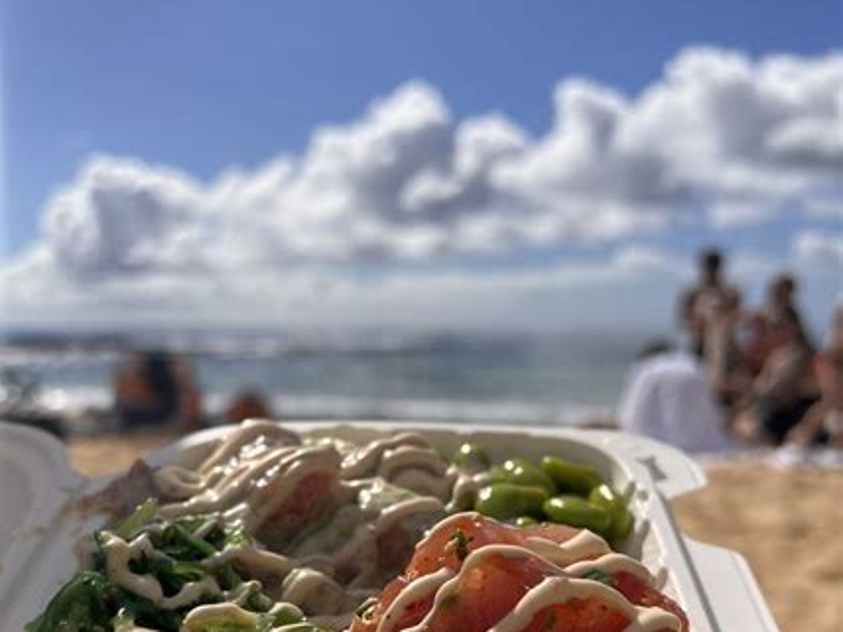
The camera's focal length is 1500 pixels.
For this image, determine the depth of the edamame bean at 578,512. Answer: 29.8 cm, roughly.
